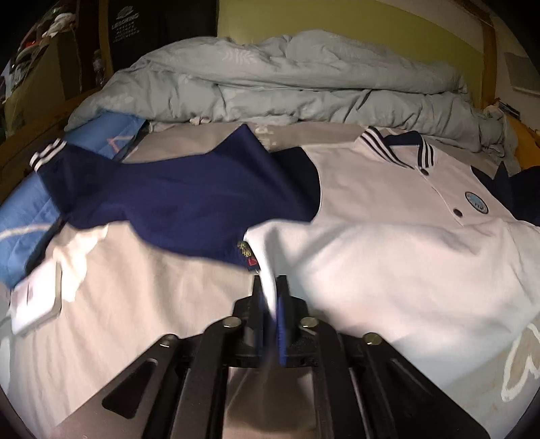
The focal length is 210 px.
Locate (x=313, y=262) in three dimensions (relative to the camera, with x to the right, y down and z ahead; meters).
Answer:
(0.028, 0.022, 0.127)

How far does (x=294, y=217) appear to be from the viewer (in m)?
0.216

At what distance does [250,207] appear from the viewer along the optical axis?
9.02 inches

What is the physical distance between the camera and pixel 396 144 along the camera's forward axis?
0.375 metres

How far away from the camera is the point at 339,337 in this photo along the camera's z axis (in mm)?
71

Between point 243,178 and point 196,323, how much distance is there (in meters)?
0.187

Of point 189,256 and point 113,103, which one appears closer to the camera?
point 189,256

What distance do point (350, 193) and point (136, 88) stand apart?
60.8 centimetres

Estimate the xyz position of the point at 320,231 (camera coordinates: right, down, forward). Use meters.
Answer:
(0.035, 0.003, 0.139)

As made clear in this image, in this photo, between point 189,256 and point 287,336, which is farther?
point 189,256

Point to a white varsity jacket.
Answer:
(388,209)

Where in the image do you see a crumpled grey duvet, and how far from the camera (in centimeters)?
(287, 81), 39.7 centimeters

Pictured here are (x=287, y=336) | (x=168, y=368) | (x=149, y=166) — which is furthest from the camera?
(x=149, y=166)

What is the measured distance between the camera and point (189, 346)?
0.220ft

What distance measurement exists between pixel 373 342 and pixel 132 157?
55.7 centimetres

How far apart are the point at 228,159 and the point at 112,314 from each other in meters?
0.255

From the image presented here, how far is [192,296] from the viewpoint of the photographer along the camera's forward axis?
14.9cm

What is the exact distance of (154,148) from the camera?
0.423m

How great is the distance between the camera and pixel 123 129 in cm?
40.6

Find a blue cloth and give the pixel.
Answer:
(20, 216)
